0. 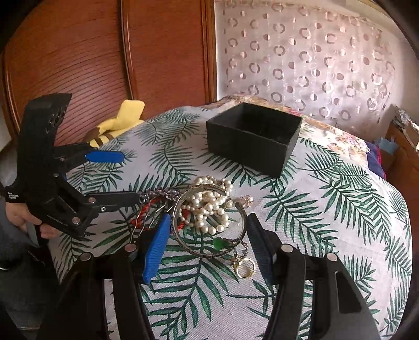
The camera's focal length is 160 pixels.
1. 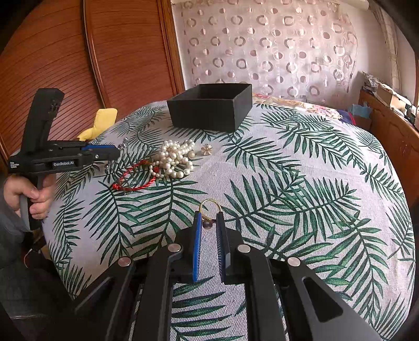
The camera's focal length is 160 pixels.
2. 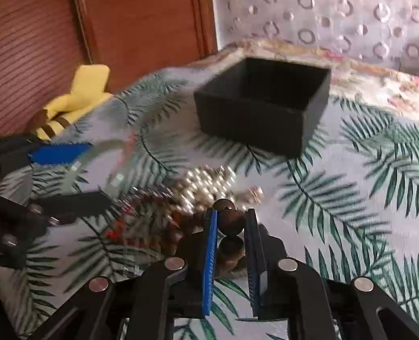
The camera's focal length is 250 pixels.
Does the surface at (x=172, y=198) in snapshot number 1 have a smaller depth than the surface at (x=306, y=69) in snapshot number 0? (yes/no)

yes

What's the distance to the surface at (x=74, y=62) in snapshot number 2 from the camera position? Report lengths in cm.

79.6 centimetres

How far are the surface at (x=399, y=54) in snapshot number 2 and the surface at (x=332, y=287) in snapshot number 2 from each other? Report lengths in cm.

212.5 centimetres

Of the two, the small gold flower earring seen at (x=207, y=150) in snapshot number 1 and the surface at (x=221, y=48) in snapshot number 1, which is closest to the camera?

the small gold flower earring seen at (x=207, y=150) in snapshot number 1

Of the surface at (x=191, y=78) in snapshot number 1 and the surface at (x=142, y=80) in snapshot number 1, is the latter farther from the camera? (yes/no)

no

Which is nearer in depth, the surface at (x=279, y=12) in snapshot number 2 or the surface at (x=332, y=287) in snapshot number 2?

the surface at (x=332, y=287) in snapshot number 2

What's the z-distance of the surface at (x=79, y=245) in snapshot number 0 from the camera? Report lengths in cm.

14.5 centimetres

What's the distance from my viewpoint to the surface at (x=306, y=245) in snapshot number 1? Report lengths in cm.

11.0 centimetres

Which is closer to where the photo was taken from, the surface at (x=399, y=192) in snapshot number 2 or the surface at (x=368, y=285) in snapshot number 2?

the surface at (x=368, y=285) in snapshot number 2

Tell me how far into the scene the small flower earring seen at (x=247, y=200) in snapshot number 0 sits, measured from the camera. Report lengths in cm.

18.1 centimetres

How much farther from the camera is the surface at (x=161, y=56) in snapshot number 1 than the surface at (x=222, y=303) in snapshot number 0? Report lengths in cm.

90.2 centimetres

